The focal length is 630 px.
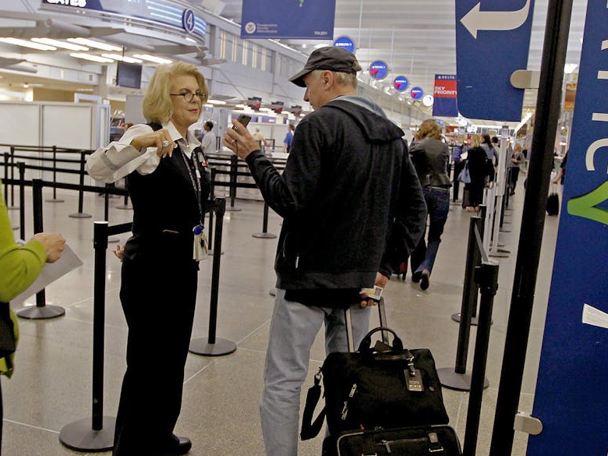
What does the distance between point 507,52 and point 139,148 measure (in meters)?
1.40

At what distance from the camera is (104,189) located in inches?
177

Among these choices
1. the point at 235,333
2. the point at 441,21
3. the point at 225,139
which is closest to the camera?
the point at 225,139

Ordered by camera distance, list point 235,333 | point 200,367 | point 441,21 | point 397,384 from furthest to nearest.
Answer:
point 441,21, point 235,333, point 200,367, point 397,384

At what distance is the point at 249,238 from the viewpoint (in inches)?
382

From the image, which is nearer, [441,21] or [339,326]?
[339,326]

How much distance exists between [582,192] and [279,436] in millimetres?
1401

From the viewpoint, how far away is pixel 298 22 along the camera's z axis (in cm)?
809

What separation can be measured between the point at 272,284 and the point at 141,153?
4.39m

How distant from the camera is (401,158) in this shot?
2.59 metres

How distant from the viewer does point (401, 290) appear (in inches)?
273

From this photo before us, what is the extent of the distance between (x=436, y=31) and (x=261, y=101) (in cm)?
907

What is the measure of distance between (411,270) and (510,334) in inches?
217

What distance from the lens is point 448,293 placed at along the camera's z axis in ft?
22.6

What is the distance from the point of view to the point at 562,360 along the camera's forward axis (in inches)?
82.2

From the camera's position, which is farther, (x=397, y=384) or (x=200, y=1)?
(x=200, y=1)

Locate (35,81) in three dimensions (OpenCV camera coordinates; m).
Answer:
(-9.52, -5.19, 22.10)

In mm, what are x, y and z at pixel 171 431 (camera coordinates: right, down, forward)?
(-651, 1000, 3090)

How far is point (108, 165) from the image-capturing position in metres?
2.42

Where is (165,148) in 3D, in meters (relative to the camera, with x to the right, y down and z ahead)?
(-0.55, -0.31, 2.48)

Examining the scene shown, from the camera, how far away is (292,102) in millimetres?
39436

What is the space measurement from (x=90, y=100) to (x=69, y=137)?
313cm

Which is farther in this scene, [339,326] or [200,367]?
[200,367]
